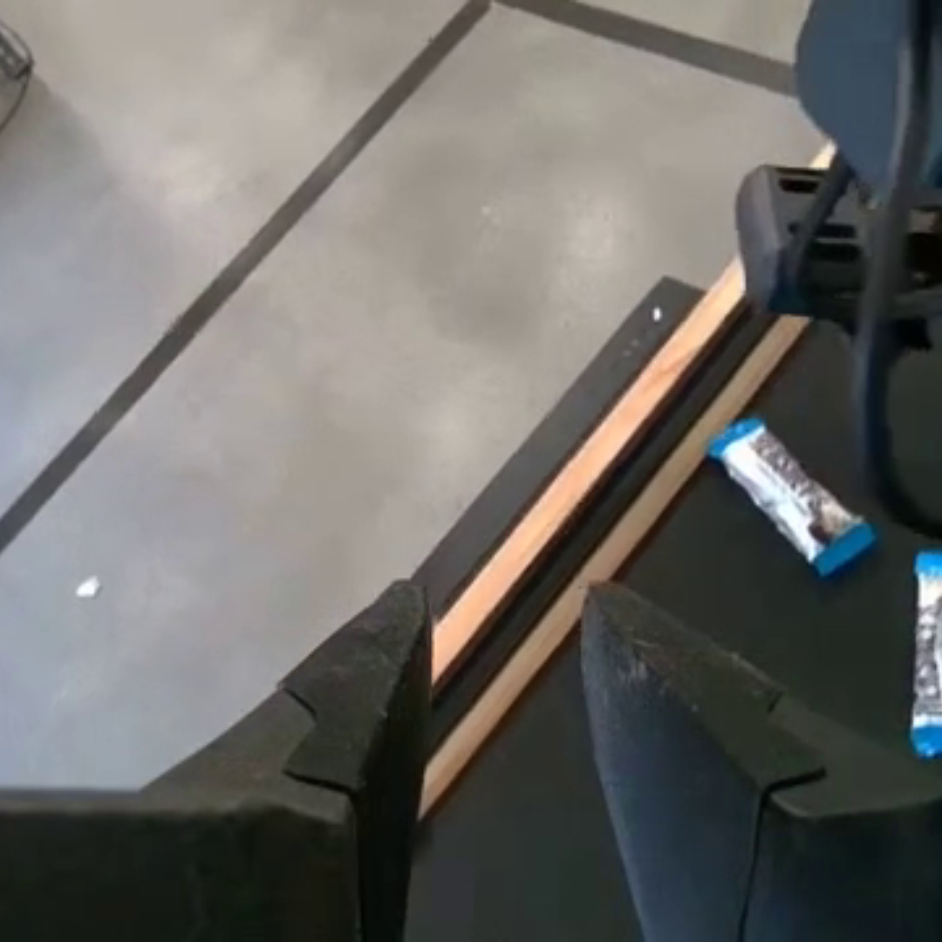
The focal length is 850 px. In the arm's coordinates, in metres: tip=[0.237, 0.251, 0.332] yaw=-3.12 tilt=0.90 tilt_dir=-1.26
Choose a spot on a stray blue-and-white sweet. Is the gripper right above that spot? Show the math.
Stray blue-and-white sweet: at (830, 535)
Where the gripper would land: (716, 849)
Gap right in the image ≈ 0.077 m
Gap up in the image ≈ 0.138 m
Image right, in the arm's axes = (cos(yaw), sin(yaw)) = (cos(-3.12), sin(-3.12)) = (-1.000, -0.022)
Image up, in the arm's axes = (-sin(yaw), cos(yaw)) = (0.022, -1.000)
Move = gap right * image right + gap up * image up = 0.077 * (-1.000, -0.022) + 0.138 * (0.022, -1.000) = (-0.074, -0.140) m
Target = tip + move = (0.237, 0.251) + (-0.074, -0.140) = (0.163, 0.111) m
Length of the move = sqrt((-0.074)^2 + (-0.140)^2) = 0.158 m
Lined up (within 0.02 m)? 0.158 >= 0.02, so no
